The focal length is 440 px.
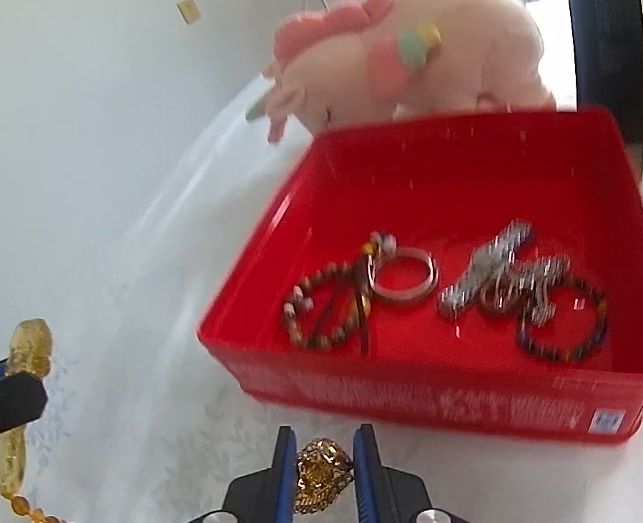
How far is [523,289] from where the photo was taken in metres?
0.255

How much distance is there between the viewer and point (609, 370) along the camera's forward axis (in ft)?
0.660

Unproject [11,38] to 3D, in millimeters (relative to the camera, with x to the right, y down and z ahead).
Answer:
(-799, -624, 829)

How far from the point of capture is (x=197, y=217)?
50.4cm

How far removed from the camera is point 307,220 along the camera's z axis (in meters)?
0.367

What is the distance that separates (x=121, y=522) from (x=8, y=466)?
0.162 meters

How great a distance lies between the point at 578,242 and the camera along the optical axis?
27.2 cm

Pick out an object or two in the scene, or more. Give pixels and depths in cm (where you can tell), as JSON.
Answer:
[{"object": "pink plush unicorn", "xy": [416, 46], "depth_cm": 35.1}, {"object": "gold filigree ornament", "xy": [320, 476], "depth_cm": 11.6}, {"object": "metal ring", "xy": [403, 275]}, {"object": "red box", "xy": [438, 404], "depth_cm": 19.8}, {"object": "pendant", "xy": [31, 349], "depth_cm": 13.7}]

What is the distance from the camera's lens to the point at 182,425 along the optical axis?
0.291 meters

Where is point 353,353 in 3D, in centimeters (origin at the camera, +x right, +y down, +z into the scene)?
(2.1, 5.9, 27.9)

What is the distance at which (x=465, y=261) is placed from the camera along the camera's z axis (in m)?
0.300

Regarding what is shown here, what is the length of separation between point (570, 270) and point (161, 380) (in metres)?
0.321

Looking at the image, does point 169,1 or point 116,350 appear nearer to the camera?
point 116,350

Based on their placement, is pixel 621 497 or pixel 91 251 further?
pixel 91 251

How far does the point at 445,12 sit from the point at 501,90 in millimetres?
95

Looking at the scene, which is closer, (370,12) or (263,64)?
(370,12)

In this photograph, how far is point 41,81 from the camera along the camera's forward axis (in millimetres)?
932

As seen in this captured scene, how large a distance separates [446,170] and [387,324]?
15.6 centimetres
